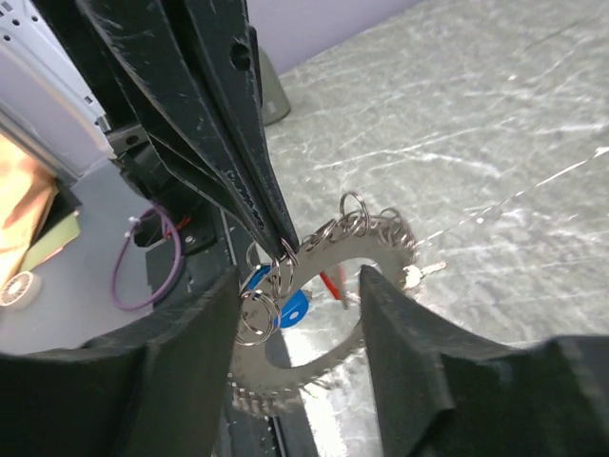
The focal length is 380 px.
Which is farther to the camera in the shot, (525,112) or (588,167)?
(525,112)

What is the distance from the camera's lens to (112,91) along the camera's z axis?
0.160 m

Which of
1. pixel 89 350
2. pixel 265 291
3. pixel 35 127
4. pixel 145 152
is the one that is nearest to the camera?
pixel 89 350

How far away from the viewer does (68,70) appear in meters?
0.411

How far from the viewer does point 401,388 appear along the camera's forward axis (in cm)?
7.3

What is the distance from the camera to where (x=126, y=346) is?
0.234 feet

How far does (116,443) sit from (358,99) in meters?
0.626

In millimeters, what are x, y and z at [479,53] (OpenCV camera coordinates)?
(267, -275, 591)

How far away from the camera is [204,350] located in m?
0.093

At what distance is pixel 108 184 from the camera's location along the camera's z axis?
722 millimetres

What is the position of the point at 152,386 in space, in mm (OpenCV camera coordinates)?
(-27, 28, 64)

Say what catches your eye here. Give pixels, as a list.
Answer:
- keyring (389, 240)

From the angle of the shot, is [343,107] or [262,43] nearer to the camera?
[343,107]

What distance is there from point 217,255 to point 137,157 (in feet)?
0.534

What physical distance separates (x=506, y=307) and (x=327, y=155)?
324mm

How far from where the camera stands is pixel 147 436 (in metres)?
0.068

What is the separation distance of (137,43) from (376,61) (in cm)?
63.4

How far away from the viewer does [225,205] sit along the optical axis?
0.176m
